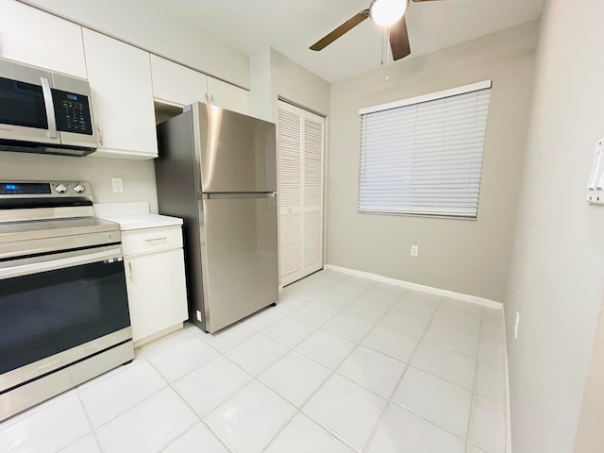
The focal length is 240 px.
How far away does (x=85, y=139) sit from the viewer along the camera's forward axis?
5.01 ft

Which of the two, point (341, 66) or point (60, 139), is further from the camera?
point (341, 66)

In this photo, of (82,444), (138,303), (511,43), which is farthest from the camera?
(511,43)

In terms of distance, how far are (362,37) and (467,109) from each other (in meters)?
1.19

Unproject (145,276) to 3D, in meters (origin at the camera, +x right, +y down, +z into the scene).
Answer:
(-1.11, 0.36, 1.73)

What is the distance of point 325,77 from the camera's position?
3020 millimetres

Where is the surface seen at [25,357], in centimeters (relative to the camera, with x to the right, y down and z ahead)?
(-142, 67, 125)

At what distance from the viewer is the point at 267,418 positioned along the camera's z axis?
4.07 ft

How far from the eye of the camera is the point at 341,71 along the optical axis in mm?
2848

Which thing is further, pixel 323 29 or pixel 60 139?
pixel 323 29

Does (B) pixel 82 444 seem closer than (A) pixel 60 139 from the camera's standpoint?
Yes

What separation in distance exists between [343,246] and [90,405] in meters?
2.74

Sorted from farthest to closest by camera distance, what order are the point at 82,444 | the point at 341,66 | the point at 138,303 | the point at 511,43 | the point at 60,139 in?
the point at 341,66 → the point at 511,43 → the point at 138,303 → the point at 60,139 → the point at 82,444

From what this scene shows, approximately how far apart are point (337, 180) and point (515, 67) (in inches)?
76.8

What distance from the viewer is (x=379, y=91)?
2799 millimetres

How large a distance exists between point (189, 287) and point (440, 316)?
2.23 m

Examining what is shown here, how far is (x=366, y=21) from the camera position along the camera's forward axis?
1979 mm

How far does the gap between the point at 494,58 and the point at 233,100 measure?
2411 millimetres

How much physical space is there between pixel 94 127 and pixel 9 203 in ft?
2.22

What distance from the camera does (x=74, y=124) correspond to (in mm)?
1479

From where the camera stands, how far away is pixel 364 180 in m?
3.05

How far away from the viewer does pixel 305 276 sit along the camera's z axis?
10.6 ft

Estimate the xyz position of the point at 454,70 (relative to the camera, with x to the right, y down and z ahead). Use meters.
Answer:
(1.46, -1.50, 2.35)
